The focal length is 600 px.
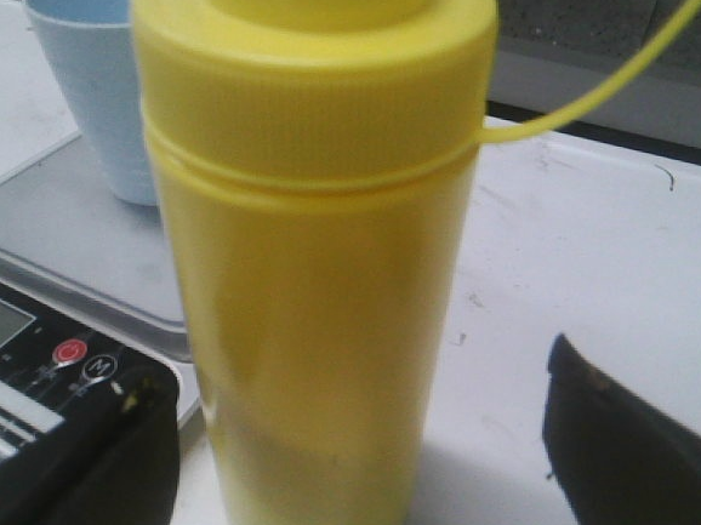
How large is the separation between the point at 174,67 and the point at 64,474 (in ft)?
0.191

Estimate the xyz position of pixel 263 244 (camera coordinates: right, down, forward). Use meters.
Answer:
(-0.015, -0.003, 0.100)

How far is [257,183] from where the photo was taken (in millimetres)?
93

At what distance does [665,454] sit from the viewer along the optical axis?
79 millimetres

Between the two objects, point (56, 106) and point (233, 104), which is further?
point (56, 106)

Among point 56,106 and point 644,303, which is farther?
point 56,106

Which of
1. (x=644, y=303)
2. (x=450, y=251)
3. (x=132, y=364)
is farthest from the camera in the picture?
(x=644, y=303)

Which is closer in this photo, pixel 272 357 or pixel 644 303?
pixel 272 357

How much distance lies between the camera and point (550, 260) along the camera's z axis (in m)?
0.306

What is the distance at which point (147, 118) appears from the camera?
0.335ft

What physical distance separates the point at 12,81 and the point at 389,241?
43.3 cm

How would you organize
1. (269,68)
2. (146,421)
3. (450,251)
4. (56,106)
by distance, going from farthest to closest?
(56,106), (450,251), (146,421), (269,68)

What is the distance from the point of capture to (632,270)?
303mm

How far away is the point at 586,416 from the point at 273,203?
2.39 inches

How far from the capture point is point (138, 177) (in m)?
0.244

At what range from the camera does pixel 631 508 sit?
0.281 ft

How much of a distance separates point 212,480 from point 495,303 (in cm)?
14.7

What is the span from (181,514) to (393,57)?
0.561ft

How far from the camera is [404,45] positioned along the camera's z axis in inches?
3.43

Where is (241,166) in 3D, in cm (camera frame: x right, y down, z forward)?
(-1.7, -1.5, 9.2)

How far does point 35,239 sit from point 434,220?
198mm

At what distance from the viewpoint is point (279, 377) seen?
12.4 centimetres

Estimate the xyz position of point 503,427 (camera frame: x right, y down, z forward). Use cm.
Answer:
(5.8, 6.2, 23.0)
